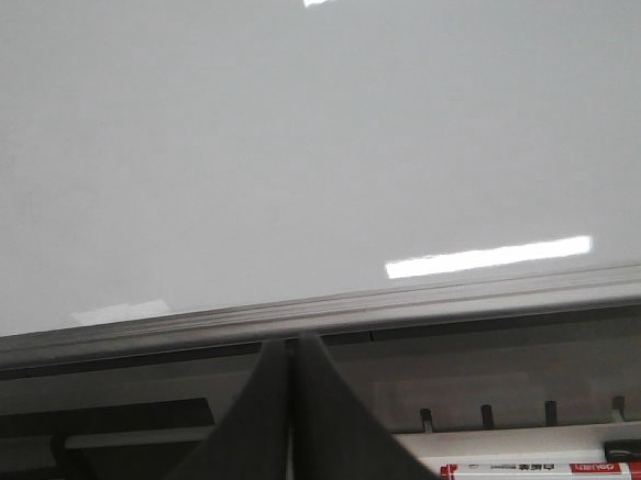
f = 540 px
<question>How far is the marker @ column 505, row 472 from my fingertips? Answer in mm.</question>
<answer>295</answer>
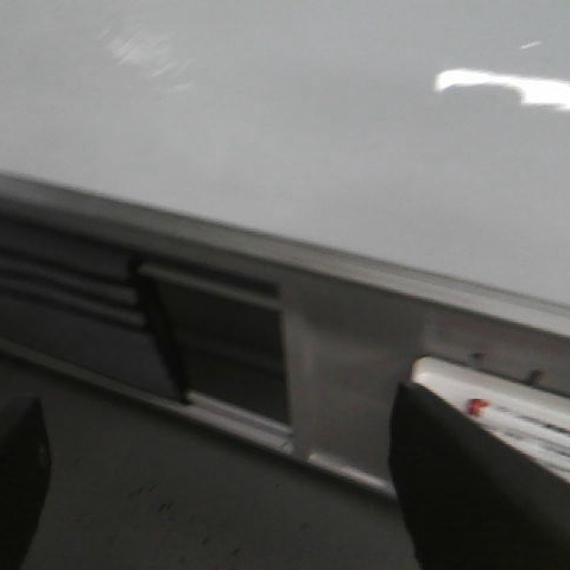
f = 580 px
<question>How far is the marker @ column 494, row 416 from my fingertips? Answer in mm.</question>
<answer>378</answer>
